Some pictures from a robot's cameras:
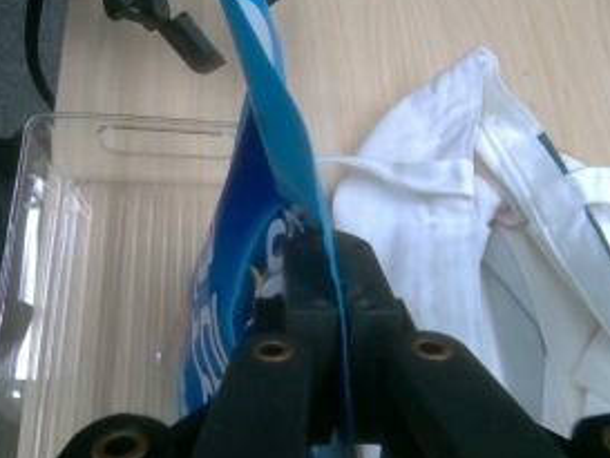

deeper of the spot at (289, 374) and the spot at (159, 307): the spot at (159, 307)
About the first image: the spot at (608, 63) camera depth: 0.469 meters
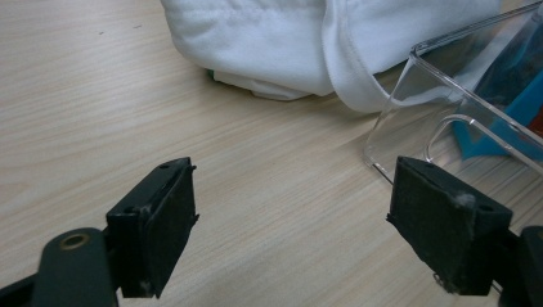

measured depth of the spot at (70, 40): 0.252 meters
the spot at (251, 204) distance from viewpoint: 0.164 meters
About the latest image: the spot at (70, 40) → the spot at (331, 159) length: 0.256 meters
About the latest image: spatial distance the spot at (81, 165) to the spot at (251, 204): 0.107 meters
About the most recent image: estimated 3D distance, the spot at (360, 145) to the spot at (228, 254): 0.120 meters
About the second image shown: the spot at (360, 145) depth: 0.202 meters
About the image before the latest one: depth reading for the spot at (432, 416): 0.059 meters
